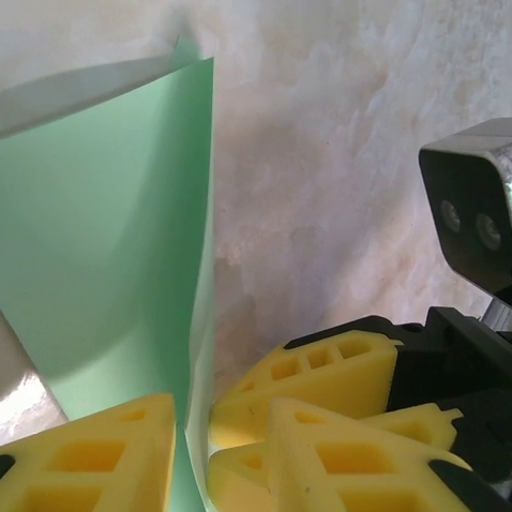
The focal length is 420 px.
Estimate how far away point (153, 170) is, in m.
0.115
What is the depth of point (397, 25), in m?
0.204
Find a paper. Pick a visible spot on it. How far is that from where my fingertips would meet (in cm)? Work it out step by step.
Where the fingertips would meet: pixel (221, 414), depth ≈ 9.4 cm
Paper: pixel (78, 214), depth ≈ 10.2 cm
Forward = object depth - fingertip depth = 10.2 - 9.4 = 0.8 cm
Right of the fingertips ≈ -3.4 cm
Down from the fingertips ≈ -4.5 cm
Total distance = sqrt(forward^2 + right^2 + down^2) = sqrt(0.8^2 + (-3.4)^2 + (-4.5)^2) = 5.7 cm
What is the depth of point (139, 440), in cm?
6.9
